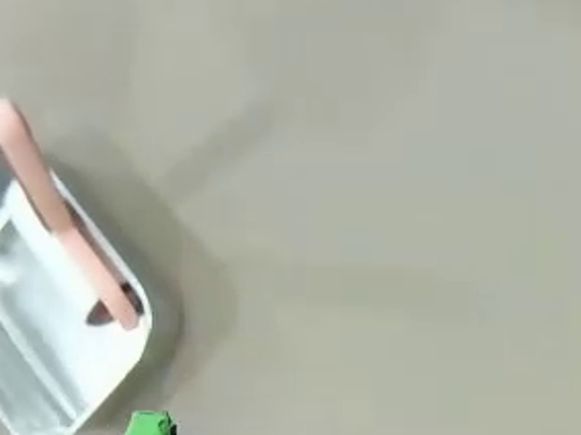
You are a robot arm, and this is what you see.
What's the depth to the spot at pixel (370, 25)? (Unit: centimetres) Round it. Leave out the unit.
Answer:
44
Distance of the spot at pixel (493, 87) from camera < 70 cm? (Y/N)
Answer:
Y.
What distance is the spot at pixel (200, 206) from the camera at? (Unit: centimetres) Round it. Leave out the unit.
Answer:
46
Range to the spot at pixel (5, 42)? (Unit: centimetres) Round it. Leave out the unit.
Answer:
55
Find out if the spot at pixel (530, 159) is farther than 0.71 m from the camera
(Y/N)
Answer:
N.
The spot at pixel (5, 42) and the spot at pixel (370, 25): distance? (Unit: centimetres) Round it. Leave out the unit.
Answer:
29
